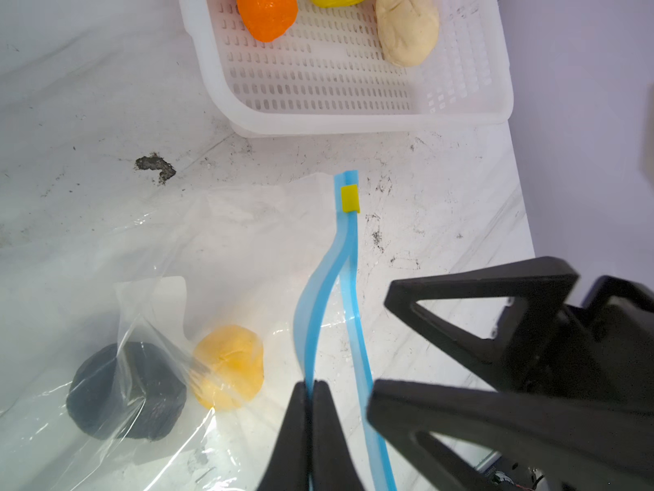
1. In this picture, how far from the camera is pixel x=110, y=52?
Close to 23.1 cm.
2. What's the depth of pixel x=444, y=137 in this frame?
Approximately 43.5 cm.
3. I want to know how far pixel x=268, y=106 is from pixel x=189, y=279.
My estimate is 18.6 cm.
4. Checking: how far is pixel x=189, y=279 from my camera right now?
24.9 cm, roughly.
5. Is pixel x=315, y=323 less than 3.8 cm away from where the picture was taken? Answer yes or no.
no
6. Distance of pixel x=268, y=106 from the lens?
Looks like 29.2 cm.
